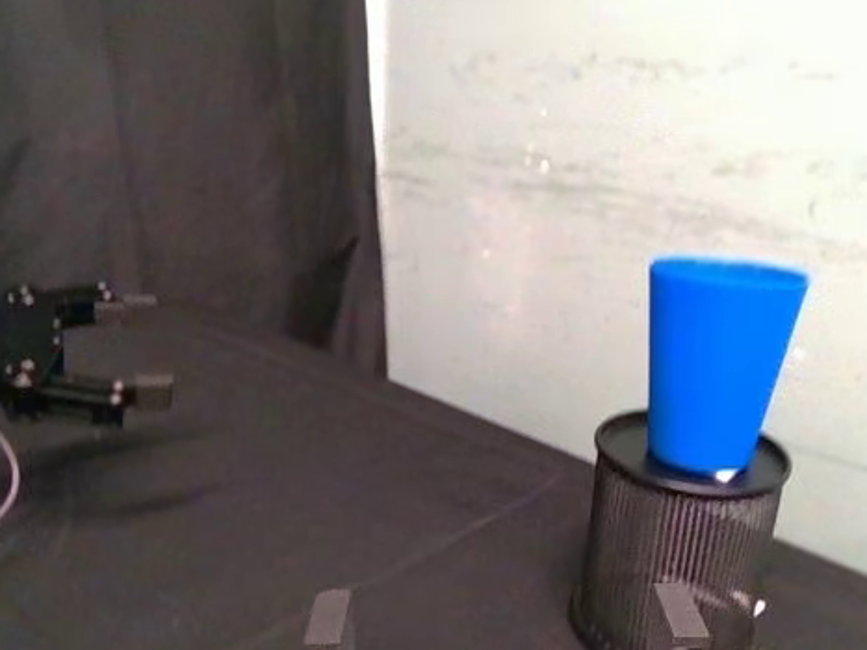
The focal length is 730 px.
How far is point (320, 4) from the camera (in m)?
0.926
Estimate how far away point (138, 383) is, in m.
0.379
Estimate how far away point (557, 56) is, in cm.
79.9
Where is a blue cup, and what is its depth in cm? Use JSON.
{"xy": [723, 314], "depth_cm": 27.9}
